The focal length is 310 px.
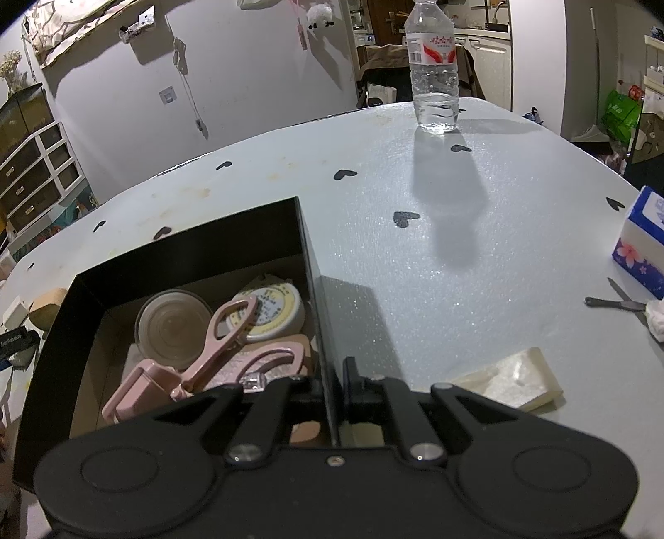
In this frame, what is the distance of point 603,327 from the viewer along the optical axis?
0.504 ft

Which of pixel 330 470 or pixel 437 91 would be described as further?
pixel 437 91

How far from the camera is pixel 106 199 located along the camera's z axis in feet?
3.200

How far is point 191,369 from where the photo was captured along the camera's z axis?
0.161 meters

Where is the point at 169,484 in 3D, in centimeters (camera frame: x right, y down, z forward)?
(-3.0, 3.5, 4.1)

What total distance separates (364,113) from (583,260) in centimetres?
45.4

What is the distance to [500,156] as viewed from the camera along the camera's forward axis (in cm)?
32.6

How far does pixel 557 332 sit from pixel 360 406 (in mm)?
155

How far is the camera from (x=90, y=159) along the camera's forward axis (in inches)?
33.19

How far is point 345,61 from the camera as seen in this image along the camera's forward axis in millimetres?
887

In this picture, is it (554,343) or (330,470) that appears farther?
(554,343)

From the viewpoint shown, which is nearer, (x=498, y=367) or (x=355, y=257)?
(x=498, y=367)

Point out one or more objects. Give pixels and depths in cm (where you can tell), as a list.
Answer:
- tissue pack (643, 241)
- black box (316, 290)
- pale flat wedge (515, 379): 14.1 cm
- water bottle (434, 66)

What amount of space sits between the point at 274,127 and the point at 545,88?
4.614 ft

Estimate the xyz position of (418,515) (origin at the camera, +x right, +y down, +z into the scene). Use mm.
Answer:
(13, 37, 38)

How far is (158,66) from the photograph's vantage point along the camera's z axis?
722mm

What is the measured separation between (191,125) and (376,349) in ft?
3.645

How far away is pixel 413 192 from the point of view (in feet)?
0.961
